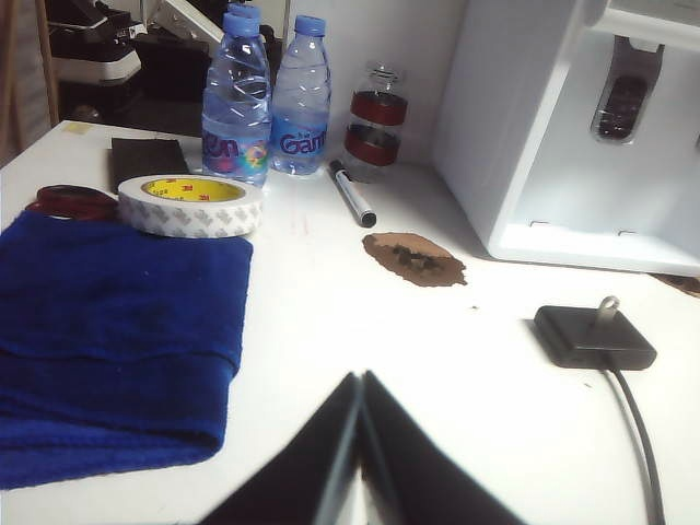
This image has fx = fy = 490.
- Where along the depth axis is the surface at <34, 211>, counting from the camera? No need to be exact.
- About 364 millimeters from the camera.
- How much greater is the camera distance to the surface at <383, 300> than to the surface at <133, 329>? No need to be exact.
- The surface at <383, 300> sits 120 millimeters further back.
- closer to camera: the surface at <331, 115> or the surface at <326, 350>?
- It's the surface at <326, 350>.
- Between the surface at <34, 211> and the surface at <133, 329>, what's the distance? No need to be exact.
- Approximately 158 millimeters.
